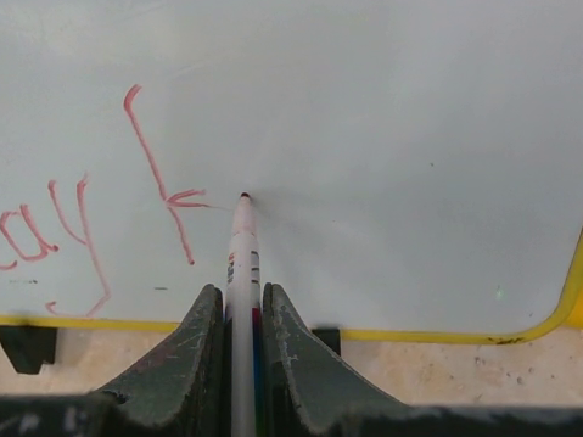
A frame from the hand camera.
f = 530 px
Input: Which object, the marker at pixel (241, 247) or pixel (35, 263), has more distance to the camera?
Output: pixel (35, 263)
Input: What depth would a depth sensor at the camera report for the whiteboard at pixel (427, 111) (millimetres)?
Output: 186 mm
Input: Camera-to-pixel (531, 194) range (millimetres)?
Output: 203 mm
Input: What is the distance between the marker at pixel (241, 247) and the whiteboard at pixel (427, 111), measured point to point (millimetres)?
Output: 81 mm
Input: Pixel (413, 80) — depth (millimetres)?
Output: 180 mm
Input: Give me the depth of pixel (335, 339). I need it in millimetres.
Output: 248 mm
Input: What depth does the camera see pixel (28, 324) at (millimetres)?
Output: 267 mm
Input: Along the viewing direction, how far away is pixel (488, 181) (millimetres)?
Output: 201 mm
